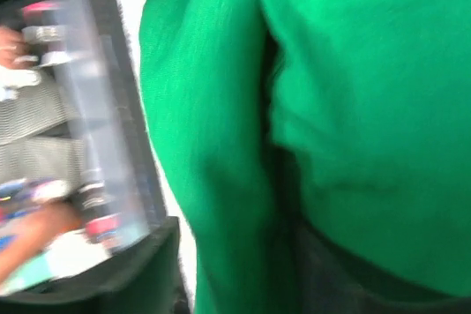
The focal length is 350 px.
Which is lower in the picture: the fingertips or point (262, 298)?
point (262, 298)
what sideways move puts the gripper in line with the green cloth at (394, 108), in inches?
right by 1.6
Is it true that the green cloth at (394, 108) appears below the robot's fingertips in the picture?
no
